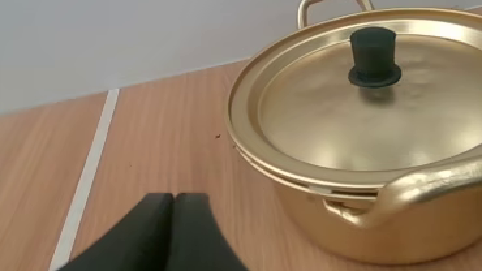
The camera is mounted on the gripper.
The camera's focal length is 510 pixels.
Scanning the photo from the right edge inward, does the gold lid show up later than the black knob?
No

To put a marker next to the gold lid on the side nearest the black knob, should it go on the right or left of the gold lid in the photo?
Left

